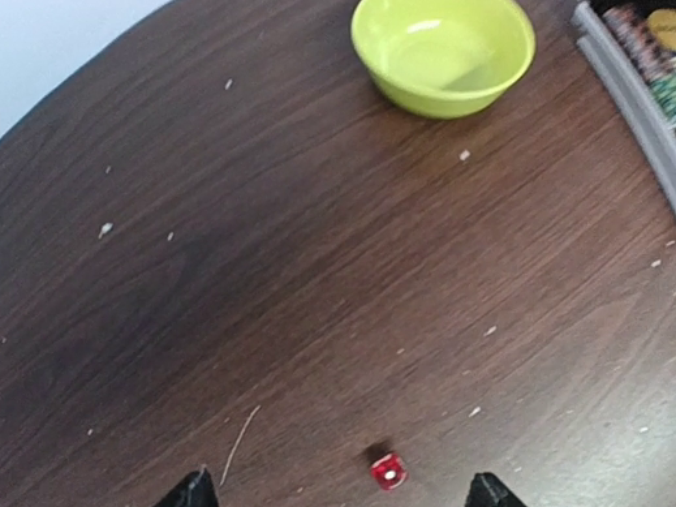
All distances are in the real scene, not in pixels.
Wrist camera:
Prompt: Straight-line distance, the spot at pixel column 503, row 260 to the spot at pixel column 433, row 331?
Response: about 2.4 in

Prompt: distance camera the spot at pixel column 503, row 260
Response: about 10.0 in

Prompt: Which is closest to the camera between the spot at pixel column 485, row 29 and the spot at pixel column 499, row 389?
Response: the spot at pixel column 499, row 389

Prompt: Less than 22 in from the camera: is that where the spot at pixel column 362, row 299 is? (yes/no)
Response: yes

Prompt: camera to the spot at pixel column 433, row 331 distance pls
Response: about 9.7 in

